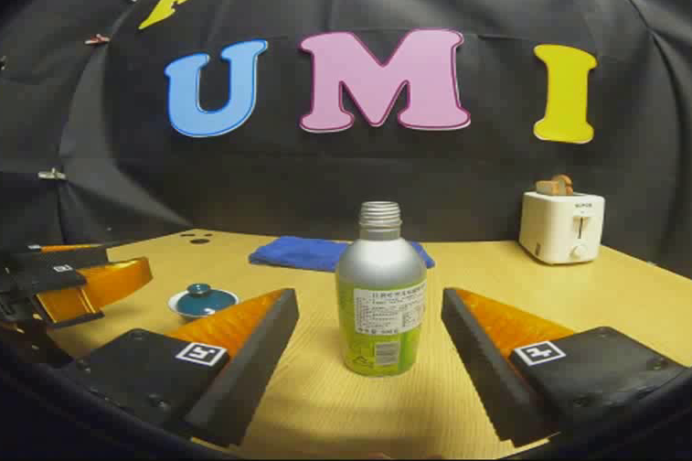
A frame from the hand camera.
Input: Suppose the teacup is pushed on its right side, camera view. Does it slide toward the white toaster?
A: no
B: yes
Output: A: no
Input: After spinning the image a full circle, would the white toaster lie left or right of centre?
A: right
B: left
Output: A: right
Input: Is the list [the teacup, the bottle located at x=379, y=290] already sorted by image x from smallest to largest, with x growing rightward?
A: no
B: yes
Output: B: yes
